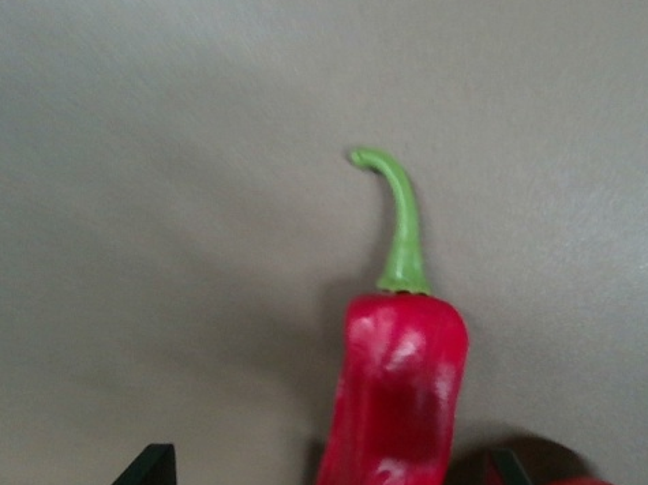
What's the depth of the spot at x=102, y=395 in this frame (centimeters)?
19.9 cm
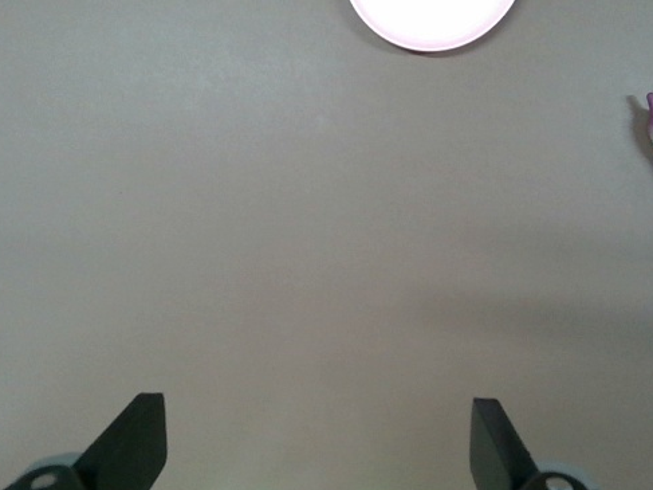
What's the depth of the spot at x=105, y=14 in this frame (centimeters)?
61.4 cm
